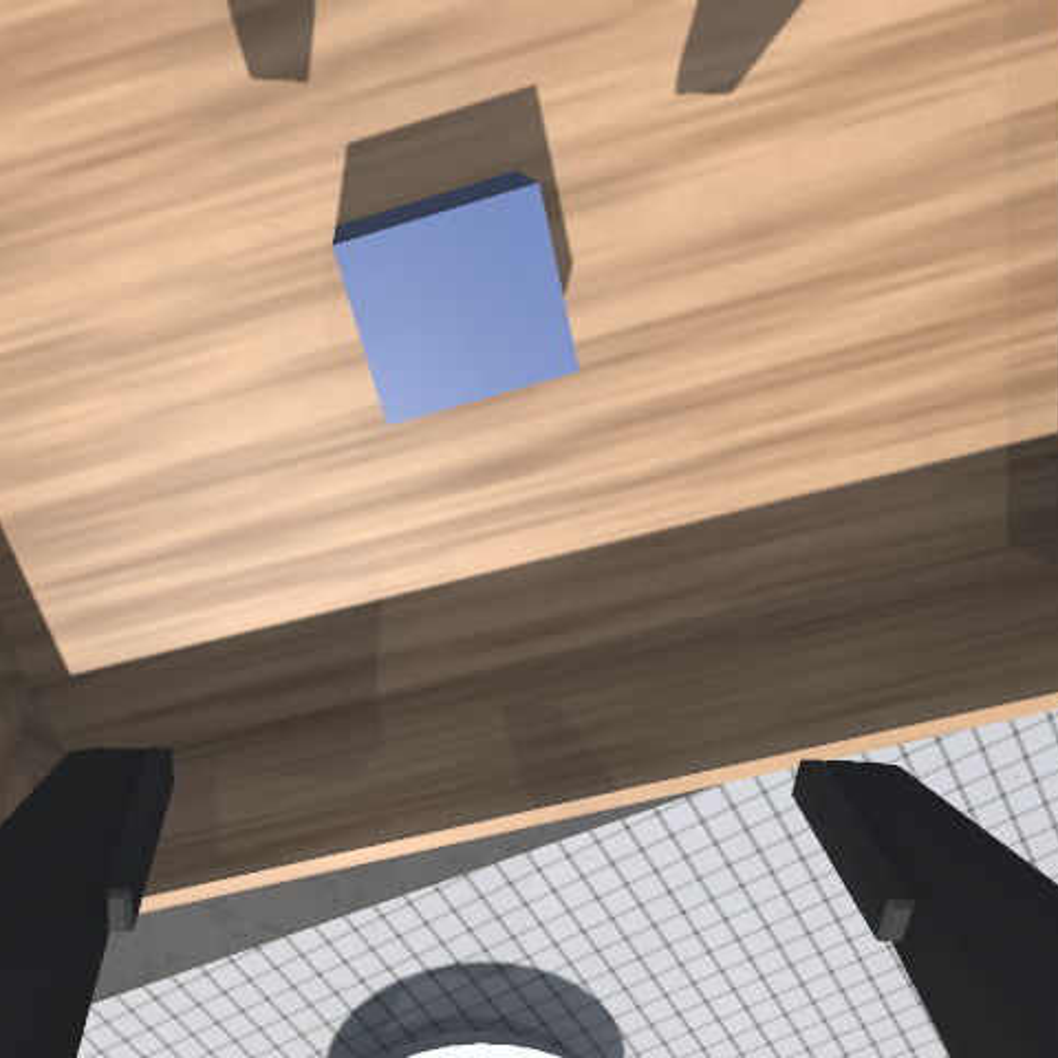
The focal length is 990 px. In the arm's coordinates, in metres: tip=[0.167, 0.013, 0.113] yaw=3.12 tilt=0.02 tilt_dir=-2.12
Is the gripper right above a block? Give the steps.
Block: at (457, 296)
Going straight down, the gripper lands at: (422, 422)
Error right in the image ≈ 0.002 m
Error up in the image ≈ 0.029 m
Image right, in the arm's axes = (cos(yaw), sin(yaw)) = (cos(3.12), sin(3.12)) = (-1.000, 0.022)
Image up, in the arm's axes = (-sin(yaw), cos(yaw)) = (-0.022, -1.000)
Move = error right × image right + error up × image up = 0.002 × (-1.000, 0.022) + 0.029 × (-0.022, -1.000) = (-0.003, -0.029) m
New position = tip + move = (0.167, 0.013) + (-0.003, -0.029) = (0.164, -0.016) m
Length of the move = √((-0.003)² + (-0.029)²) = 0.029 m
Lined up (within 0.02 m)? 0.029 ≥ 0.02, so no
